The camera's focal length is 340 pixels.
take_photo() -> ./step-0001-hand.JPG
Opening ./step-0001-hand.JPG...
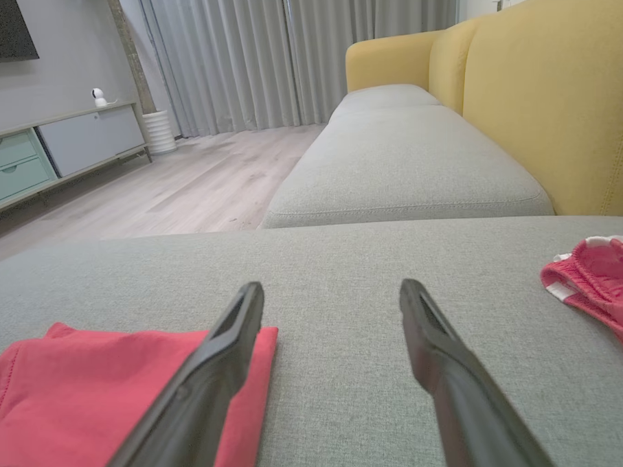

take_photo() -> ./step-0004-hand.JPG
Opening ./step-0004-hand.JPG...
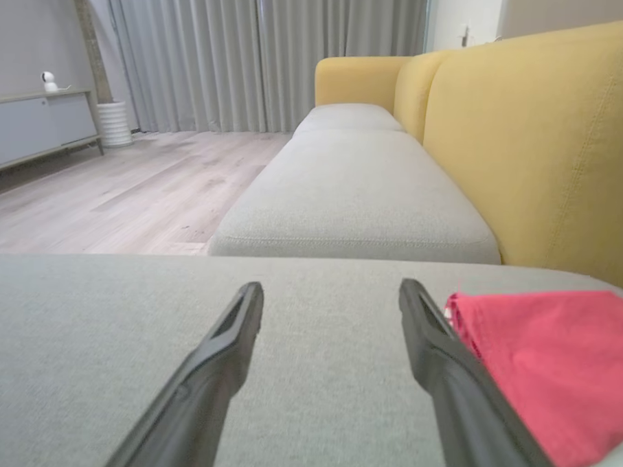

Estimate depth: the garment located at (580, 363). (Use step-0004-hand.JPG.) 0.21 m
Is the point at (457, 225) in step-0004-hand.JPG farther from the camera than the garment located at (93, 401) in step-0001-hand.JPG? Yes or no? yes
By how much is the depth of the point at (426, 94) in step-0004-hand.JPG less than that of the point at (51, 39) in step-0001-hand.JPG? 1.02 m
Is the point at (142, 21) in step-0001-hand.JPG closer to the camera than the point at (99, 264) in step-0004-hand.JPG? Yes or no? no
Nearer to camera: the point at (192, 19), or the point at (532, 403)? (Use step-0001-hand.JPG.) the point at (532, 403)
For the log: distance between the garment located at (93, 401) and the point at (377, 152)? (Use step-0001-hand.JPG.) 0.74 m
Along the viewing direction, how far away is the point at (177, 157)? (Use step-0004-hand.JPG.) 2.75 m
